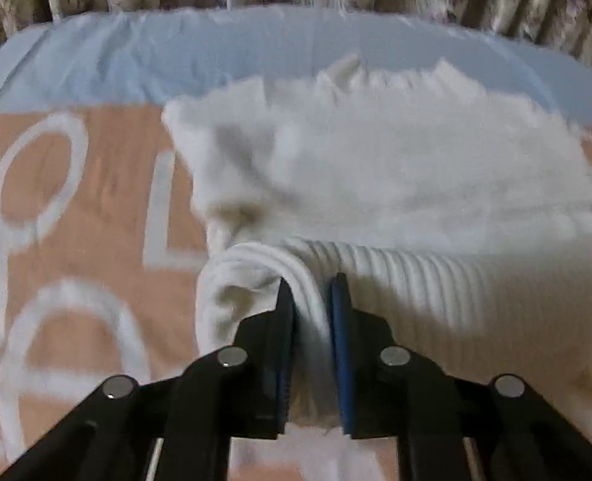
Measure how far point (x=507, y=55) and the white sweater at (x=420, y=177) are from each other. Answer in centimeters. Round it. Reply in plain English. Straight line: 36 cm.
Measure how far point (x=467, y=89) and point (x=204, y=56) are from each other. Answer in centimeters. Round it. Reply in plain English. Straight line: 30 cm.
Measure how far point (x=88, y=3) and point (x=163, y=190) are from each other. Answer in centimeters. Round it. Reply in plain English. Straight line: 62 cm.
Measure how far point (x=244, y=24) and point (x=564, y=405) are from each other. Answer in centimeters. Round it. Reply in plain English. Straight line: 52 cm.
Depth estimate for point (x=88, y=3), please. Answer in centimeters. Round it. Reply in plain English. The depth is 56 cm.
